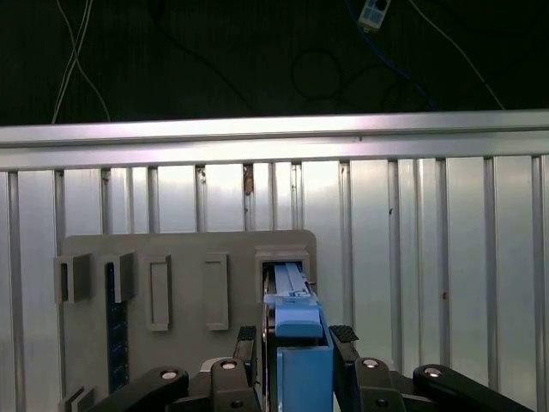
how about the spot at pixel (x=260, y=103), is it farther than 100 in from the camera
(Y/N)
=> N
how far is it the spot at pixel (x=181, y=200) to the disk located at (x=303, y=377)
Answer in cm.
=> The disk located at (x=303, y=377) lies at a distance from the spot at pixel (x=181, y=200) of about 19.4 cm.
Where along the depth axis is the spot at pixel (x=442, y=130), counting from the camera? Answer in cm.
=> Looking through the camera, the spot at pixel (x=442, y=130) is about 27.9 cm away.
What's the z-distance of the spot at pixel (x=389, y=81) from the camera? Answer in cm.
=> The distance between the lens and the spot at pixel (x=389, y=81) is 110.1 cm.
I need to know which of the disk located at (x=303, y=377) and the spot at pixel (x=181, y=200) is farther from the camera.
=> Seen from the camera, of the disk located at (x=303, y=377) and the spot at pixel (x=181, y=200) the further one is the spot at pixel (x=181, y=200).
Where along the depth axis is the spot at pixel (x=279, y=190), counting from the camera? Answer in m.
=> From the lens, the spot at pixel (x=279, y=190) is about 0.282 m away.
